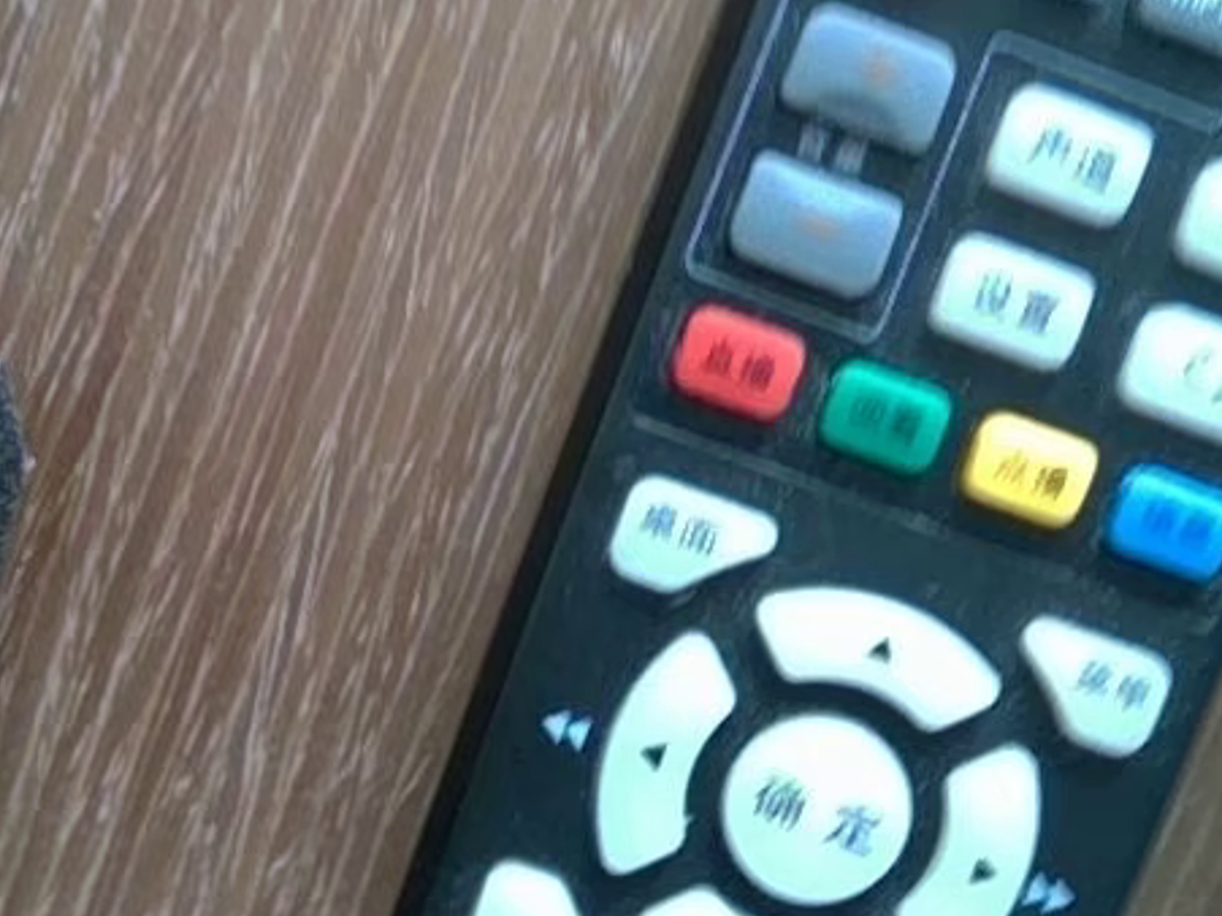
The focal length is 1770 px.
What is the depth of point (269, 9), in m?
0.138
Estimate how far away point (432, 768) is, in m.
0.146
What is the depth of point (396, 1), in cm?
13.8
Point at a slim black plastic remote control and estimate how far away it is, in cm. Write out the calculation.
Pixel: (887, 592)
Endpoints: (526, 548), (1174, 795)
Size in the image = √((1174 - 526)² + (795 - 548)²) = 693 px
Physical size ≈ 5.3 cm
Distance = focal length × physical size / size in the image = 1770 × 5.3 / 693 = 13.5 cm
